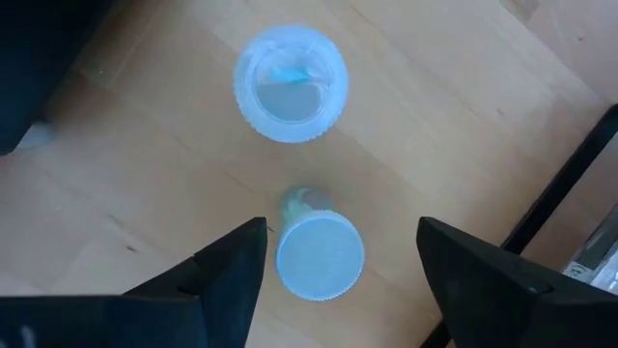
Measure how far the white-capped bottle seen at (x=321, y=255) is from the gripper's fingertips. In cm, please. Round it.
Approx. 2 cm
